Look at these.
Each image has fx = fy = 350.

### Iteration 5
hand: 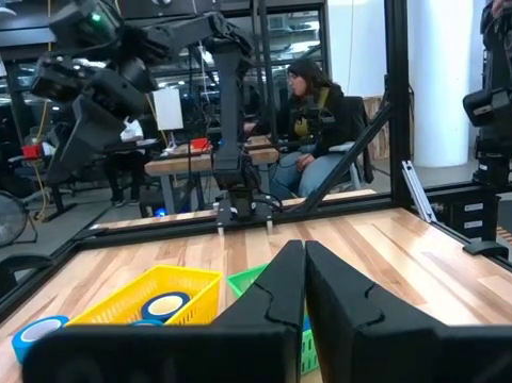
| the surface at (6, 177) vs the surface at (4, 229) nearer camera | surface at (4, 229) |
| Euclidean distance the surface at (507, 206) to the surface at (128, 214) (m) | 3.65 |
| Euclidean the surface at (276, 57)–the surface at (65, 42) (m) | 4.15 |
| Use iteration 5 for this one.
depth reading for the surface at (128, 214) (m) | 3.73 |
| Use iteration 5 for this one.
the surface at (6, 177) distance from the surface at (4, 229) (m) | 1.05 |

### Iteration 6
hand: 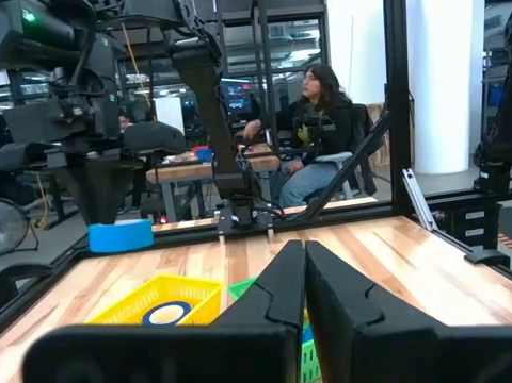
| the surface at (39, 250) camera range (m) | 3.50 |
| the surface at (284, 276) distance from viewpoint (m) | 0.08 |
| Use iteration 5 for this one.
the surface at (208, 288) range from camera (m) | 0.41 |
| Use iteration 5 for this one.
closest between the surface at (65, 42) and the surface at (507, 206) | surface at (65, 42) |
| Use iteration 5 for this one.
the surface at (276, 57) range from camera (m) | 4.29 |
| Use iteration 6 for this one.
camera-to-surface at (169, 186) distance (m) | 2.00 |
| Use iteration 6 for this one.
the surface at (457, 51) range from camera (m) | 3.64 |
